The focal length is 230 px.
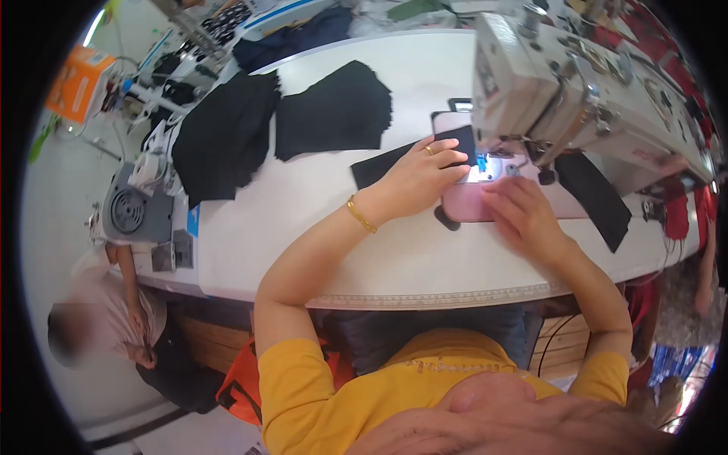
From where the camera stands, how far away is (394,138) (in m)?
0.337

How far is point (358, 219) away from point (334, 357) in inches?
15.44

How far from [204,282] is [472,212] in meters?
0.526

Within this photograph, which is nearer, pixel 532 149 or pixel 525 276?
pixel 532 149

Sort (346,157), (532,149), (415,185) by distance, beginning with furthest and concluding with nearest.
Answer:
1. (346,157)
2. (415,185)
3. (532,149)

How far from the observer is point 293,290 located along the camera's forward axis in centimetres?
27.0

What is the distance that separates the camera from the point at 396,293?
319 mm

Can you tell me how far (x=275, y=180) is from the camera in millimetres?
371

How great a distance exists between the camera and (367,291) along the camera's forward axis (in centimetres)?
32.9

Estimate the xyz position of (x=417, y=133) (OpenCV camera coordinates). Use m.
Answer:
(0.060, -0.159, 0.331)

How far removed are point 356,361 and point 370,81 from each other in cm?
59.3

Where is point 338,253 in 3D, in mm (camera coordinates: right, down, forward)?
(-47, 20, 278)

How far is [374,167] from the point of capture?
34.0 cm

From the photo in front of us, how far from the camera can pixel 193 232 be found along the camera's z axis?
41.7 cm

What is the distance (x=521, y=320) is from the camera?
0.438m

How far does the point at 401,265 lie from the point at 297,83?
0.411m

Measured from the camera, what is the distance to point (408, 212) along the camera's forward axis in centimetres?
27.1

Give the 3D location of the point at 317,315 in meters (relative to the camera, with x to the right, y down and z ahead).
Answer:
(-0.186, 0.239, 0.669)

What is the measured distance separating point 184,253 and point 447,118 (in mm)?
636

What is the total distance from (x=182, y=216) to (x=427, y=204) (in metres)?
0.581

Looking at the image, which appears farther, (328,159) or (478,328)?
(478,328)

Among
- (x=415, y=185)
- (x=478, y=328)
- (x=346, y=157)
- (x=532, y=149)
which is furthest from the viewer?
(x=478, y=328)
